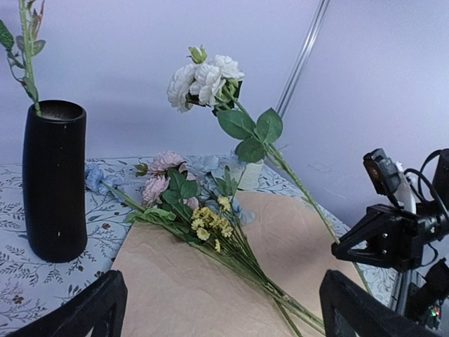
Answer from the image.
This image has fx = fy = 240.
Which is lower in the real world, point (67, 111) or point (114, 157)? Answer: point (114, 157)
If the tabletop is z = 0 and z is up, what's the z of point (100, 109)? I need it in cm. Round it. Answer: approx. 13 centimeters
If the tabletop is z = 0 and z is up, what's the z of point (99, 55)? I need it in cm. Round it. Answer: approx. 25 centimeters
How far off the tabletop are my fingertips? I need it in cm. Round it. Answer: approx. 22 centimeters
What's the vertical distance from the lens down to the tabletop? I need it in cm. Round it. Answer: approx. 31 centimeters
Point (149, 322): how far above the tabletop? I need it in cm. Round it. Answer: approx. 0 centimeters
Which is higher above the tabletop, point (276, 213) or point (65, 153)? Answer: point (65, 153)
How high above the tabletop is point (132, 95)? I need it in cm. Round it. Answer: approx. 17 centimeters
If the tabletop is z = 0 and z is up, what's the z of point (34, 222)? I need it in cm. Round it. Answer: approx. 8 centimeters
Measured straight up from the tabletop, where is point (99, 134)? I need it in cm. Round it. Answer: approx. 7 centimeters
